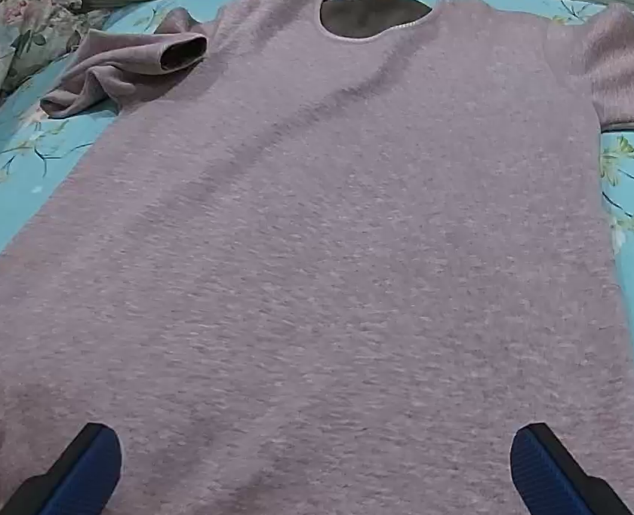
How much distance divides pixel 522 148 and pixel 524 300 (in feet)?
0.444

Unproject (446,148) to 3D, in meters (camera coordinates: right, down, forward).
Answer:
(0.090, -0.077, 0.312)

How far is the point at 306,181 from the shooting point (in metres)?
0.319

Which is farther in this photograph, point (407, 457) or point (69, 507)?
point (407, 457)

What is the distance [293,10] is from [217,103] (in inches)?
6.91

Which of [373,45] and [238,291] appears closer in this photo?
[238,291]

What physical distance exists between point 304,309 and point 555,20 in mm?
429

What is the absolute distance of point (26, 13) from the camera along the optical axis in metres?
0.571

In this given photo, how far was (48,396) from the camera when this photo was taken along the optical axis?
0.747 feet

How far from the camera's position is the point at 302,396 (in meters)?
0.207

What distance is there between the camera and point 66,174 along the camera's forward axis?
0.396 meters

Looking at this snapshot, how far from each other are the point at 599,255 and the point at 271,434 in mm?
185

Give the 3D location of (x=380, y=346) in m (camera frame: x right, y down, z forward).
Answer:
(0.030, 0.041, 0.214)

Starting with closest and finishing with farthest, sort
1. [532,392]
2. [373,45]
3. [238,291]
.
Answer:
[532,392], [238,291], [373,45]

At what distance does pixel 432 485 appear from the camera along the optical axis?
159mm

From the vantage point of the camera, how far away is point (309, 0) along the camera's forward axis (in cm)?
49.4

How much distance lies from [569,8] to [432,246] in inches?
16.62

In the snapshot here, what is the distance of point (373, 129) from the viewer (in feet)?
1.129

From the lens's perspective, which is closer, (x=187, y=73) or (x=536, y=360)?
(x=536, y=360)

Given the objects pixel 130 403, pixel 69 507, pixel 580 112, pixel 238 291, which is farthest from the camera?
pixel 580 112

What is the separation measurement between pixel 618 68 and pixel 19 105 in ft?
2.436

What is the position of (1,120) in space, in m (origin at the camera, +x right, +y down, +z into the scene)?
(-0.452, -0.208, 0.542)

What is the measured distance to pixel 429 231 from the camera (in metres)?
0.260
